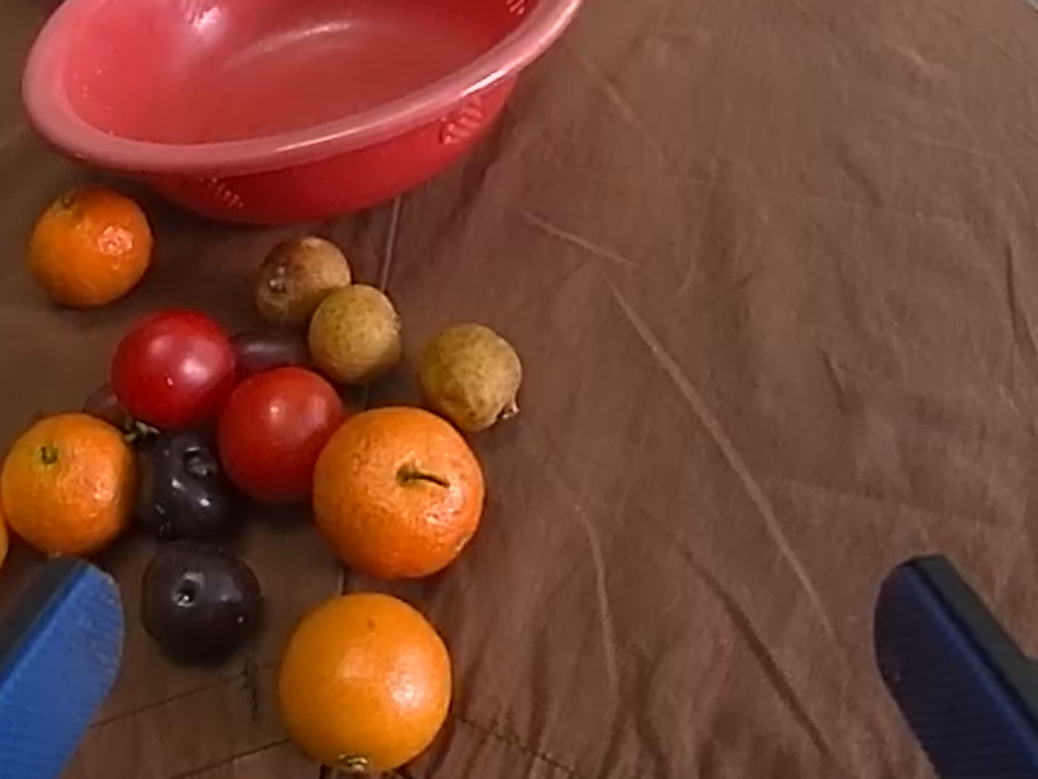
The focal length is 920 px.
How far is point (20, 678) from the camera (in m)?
0.08
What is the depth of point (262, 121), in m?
0.33
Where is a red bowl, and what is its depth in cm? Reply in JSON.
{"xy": [305, 51], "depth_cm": 35.8}
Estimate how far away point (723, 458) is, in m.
0.22
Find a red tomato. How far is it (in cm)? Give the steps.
Position in the image: (280, 416)
Edge pixels: (246, 494), (304, 368)
Size in pixels = sqrt((304 - 246)^2 + (494 - 368)^2) = 139 px
True size ≈ 3.4 cm
Distance = focal length * true size / size in pixels = 920 * 3.4 / 139 = 22.5 cm
